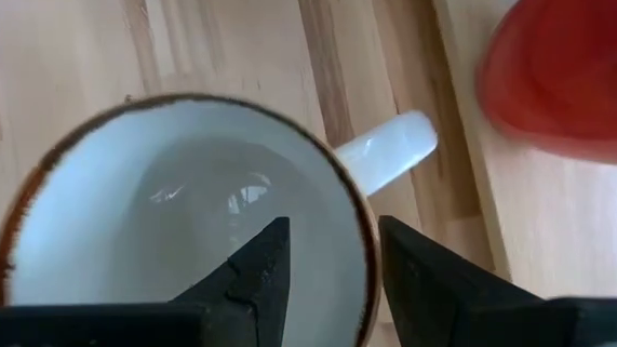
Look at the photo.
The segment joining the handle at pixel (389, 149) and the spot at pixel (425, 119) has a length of 17 millimetres.
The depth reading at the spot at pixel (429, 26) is 211 millimetres.
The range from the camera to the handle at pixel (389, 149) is 102 millimetres.
